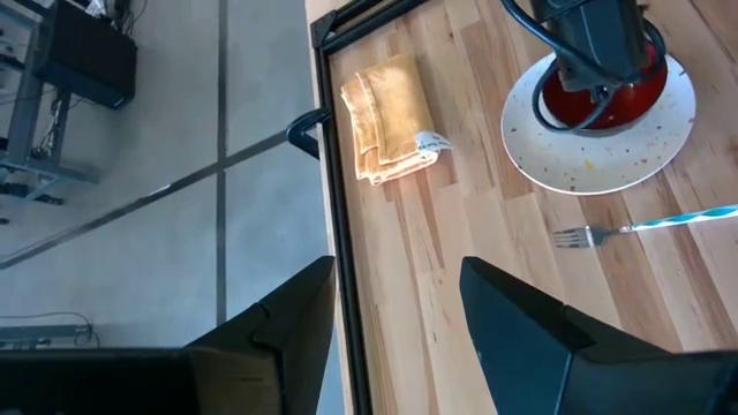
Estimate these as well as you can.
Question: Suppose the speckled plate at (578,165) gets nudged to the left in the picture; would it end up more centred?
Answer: yes

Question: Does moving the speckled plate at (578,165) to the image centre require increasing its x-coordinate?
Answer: no

